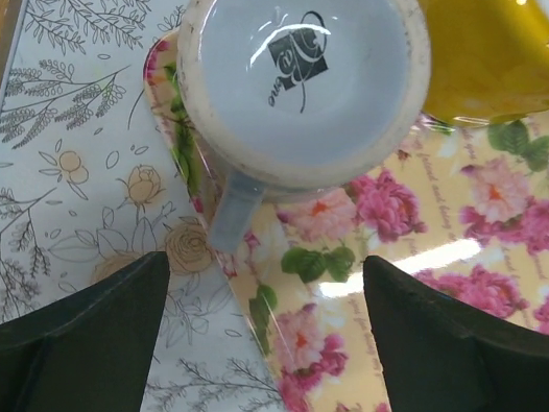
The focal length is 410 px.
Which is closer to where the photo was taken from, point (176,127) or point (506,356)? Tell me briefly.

Point (506,356) is closer.

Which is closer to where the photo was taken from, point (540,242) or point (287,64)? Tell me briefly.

Point (287,64) is closer.

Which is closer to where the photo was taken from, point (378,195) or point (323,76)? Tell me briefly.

Point (323,76) is closer.

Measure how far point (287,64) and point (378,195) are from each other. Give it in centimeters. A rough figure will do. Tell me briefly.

Roughly 11 centimeters in a straight line.

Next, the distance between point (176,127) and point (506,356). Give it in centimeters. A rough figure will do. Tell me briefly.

Somewhere around 17 centimeters.

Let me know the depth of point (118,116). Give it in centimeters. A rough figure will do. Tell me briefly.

20 centimeters from the camera.

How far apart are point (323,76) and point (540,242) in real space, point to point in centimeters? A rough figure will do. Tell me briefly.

My estimate is 17 centimeters.

